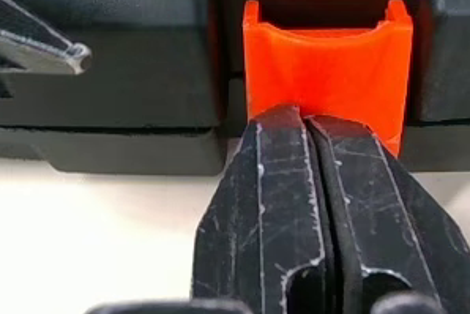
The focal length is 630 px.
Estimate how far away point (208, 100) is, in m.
0.113
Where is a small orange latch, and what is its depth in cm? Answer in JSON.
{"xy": [333, 71], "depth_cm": 9.3}
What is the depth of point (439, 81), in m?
0.107
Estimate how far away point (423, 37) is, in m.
0.103
